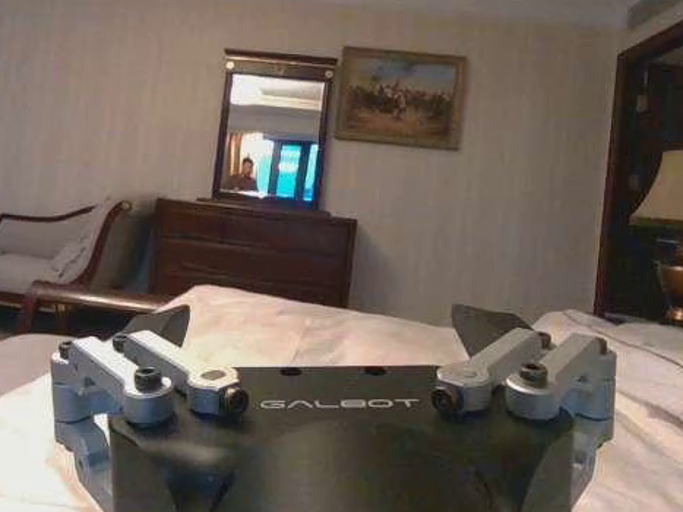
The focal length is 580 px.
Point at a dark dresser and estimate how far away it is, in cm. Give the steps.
Location: (285, 253)
Endpoints: (156, 246), (351, 259)
Span in the image = √((351 - 156)² + (259 - 246)²) = 195 px
Physical span ≈ 110.3 cm
Distance from the camera = focal length × physical span / span in the image = 580 × 110.3 / 195 = 328.1 cm
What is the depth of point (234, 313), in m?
1.470
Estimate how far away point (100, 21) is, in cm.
386.2
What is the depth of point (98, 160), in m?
3.817
